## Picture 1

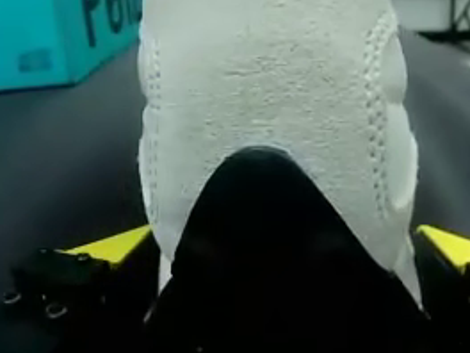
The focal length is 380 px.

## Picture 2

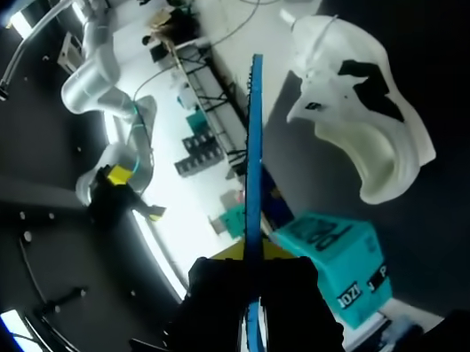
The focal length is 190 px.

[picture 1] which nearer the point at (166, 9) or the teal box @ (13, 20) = The point at (166, 9)
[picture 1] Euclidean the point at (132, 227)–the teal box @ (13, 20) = 307 mm
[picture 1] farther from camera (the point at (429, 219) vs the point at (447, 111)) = The point at (447, 111)
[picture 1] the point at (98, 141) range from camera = 250 mm
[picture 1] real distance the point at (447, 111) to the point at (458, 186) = 91 mm
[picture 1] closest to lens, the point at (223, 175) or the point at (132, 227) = The point at (223, 175)
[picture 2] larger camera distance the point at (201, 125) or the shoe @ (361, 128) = The point at (201, 125)
